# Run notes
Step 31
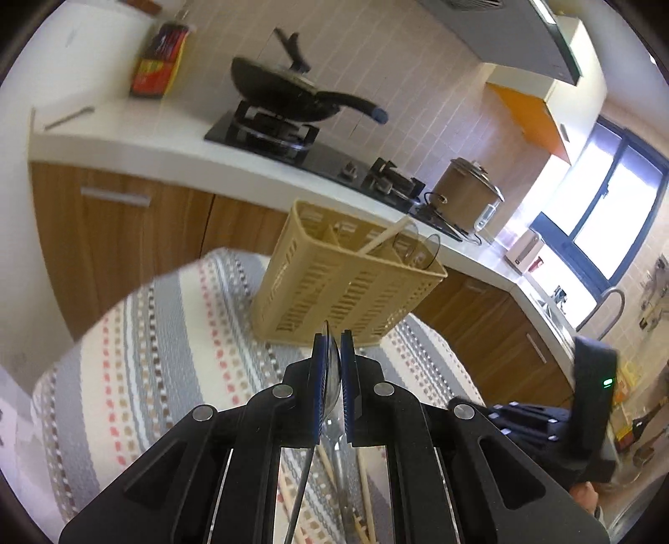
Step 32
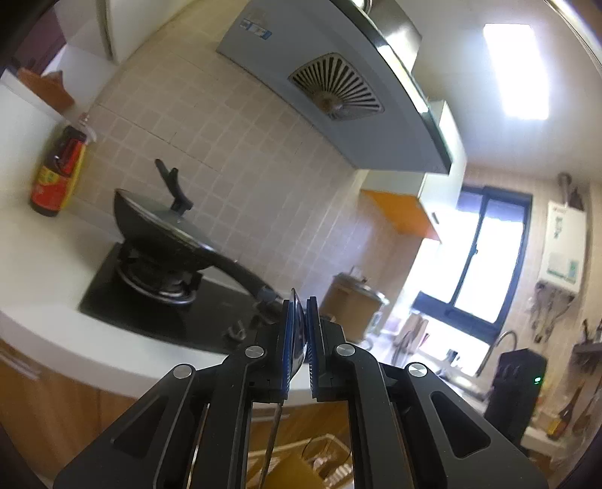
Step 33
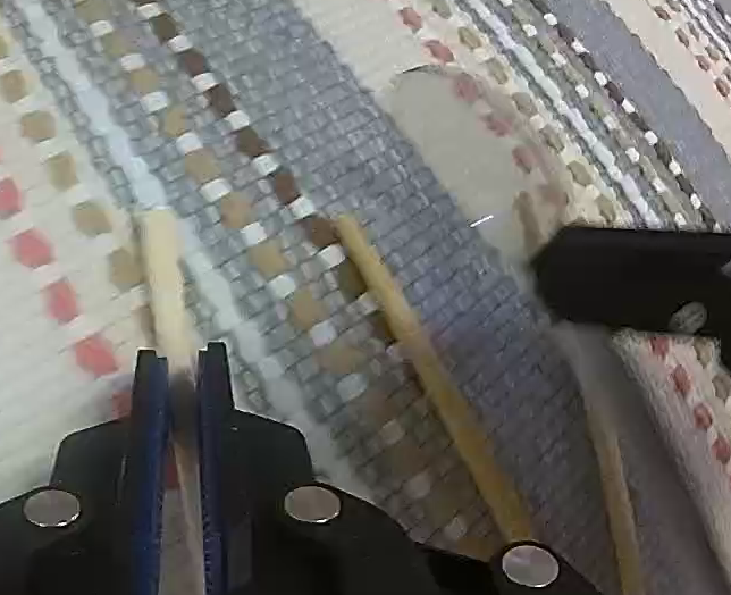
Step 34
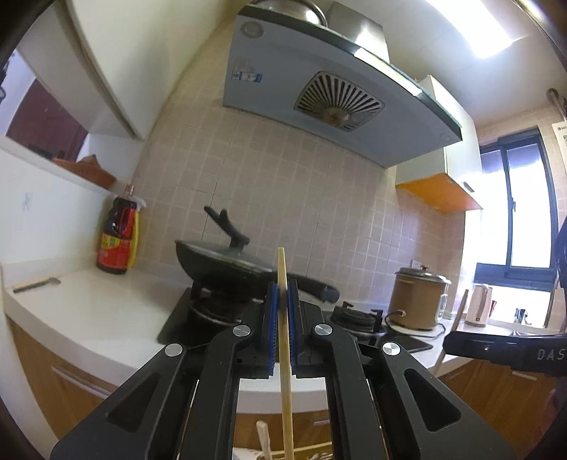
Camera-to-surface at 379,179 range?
around 104.0 cm
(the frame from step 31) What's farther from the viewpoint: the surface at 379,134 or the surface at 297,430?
the surface at 379,134
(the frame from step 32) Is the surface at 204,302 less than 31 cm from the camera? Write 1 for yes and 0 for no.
0
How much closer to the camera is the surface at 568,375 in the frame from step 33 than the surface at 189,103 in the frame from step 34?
60.2 cm
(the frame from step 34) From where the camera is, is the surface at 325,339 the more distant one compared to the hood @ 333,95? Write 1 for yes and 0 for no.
0
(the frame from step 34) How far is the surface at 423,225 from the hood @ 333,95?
around 94.6 cm
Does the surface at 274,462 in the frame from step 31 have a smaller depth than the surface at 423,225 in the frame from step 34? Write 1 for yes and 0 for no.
1
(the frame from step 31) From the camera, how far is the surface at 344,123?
around 84.8 cm
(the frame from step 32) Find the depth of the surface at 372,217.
around 128.8 cm
